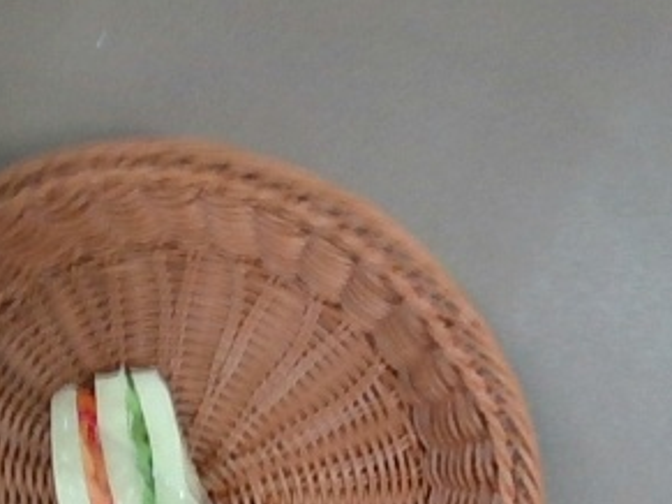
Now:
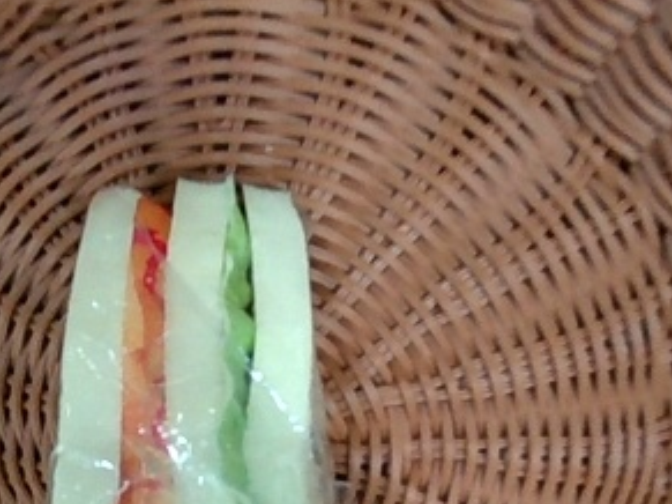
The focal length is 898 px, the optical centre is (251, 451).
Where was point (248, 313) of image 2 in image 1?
[145, 441]
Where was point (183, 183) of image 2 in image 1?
[98, 378]
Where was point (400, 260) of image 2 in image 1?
[231, 384]
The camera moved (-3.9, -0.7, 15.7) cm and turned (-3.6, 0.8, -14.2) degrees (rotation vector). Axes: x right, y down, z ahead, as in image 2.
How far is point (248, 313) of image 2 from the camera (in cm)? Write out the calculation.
Match in image 1: (145, 441)
Lens distortion: small
Corrected for the turn = (145, 441) rotated by (3.6, -0.8, 14.2) degrees = (145, 358)
Parallax in x = 145 - 248 = -103 px
Pixels from centre = 145 - 251 = -106 px
Depth = (focal length × move right - pixels from centre × move ahead) / parallax = (898 × (-3.9) - (-106) × 15.7) / (-103) = (-3502.2 - (-1664.2)) / (-103) = -1838 / (-103) = 17.8 cm
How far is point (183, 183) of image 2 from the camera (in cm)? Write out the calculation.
Match in image 1: (98, 378)
Lens distortion: small
Corrected for the turn = (98, 378) rotated by (3.6, -0.8, 14.2) degrees = (114, 284)
Parallax in y = 284 - 183 = 101 px
Pixels from centre = 284 - 451 = -167 px
Depth = (focal length × move down - pixels from centre × move ahead) / parallax = (898 × (-0.7) - (-167) × 15.7) / 101 = (-628.6 - (-2621.9)) / 101 = 1993.3 / 101 = 19.7 cm
